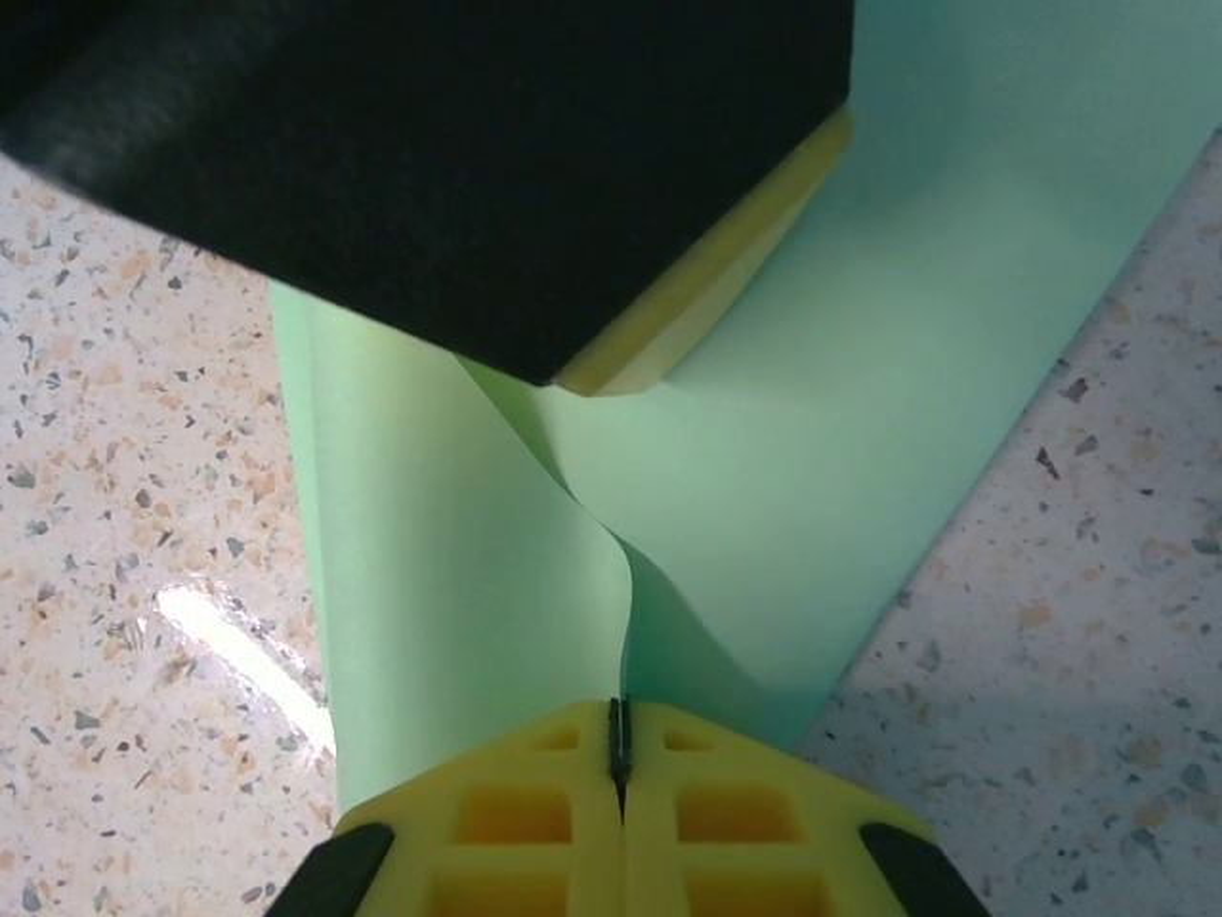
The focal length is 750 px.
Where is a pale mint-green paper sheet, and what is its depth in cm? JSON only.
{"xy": [774, 488], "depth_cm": 9.8}
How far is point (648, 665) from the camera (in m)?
0.10
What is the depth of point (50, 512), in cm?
11.1
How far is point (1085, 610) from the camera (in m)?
0.09
